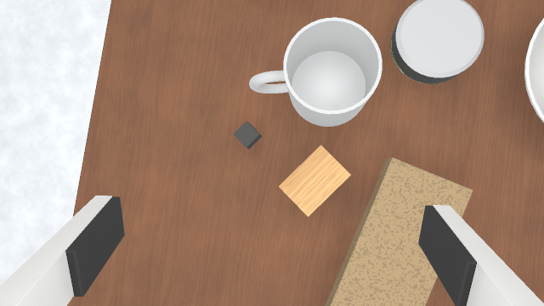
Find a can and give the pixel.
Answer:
(437, 40)

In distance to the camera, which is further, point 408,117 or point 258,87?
point 408,117

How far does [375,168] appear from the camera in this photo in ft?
1.371

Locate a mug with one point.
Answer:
(326,71)

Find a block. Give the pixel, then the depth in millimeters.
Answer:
[314, 180], 399 millimeters

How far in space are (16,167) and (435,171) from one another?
132.4cm

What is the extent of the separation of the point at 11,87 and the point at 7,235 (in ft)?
1.580

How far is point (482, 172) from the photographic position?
1.333ft

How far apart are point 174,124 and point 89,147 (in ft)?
0.344

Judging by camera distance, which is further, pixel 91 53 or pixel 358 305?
pixel 91 53

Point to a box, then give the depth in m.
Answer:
(393, 240), 0.381 m

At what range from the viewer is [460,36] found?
382 mm

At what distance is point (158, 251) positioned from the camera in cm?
43.7

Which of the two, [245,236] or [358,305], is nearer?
[358,305]

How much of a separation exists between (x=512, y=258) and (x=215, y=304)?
12.41 inches

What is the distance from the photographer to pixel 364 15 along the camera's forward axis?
42.9 centimetres

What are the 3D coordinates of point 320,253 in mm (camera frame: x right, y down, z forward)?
(53, 108, 419)

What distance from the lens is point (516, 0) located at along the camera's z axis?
41.3 cm

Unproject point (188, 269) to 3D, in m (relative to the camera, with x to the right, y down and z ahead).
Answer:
(-0.093, 0.130, 0.432)

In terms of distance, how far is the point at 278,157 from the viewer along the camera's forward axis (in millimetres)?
429

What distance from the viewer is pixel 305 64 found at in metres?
0.428

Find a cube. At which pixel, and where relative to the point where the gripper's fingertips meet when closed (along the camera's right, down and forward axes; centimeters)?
(247, 135), offset (-2.6, -3.9, 29.5)
